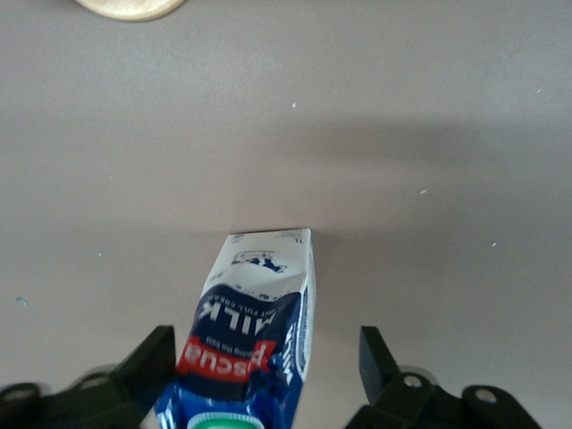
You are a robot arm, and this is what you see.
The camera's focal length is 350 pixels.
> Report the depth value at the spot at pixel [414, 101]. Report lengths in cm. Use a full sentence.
Judging by eye, the spot at pixel [414, 101] is 27.4 cm from the camera.
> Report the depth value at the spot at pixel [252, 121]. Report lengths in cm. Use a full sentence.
Judging by eye, the spot at pixel [252, 121] is 28.4 cm from the camera.
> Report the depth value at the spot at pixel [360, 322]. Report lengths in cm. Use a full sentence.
Judging by eye, the spot at pixel [360, 322] is 34.1 cm from the camera.
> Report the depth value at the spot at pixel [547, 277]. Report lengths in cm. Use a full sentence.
Judging by eye, the spot at pixel [547, 277] is 31.8 cm from the camera.
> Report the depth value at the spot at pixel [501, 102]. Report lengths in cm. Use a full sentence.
Judging by eye, the spot at pixel [501, 102] is 27.1 cm from the camera.
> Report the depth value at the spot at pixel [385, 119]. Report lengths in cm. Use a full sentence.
Judging by eye, the spot at pixel [385, 119] is 27.9 cm from the camera.
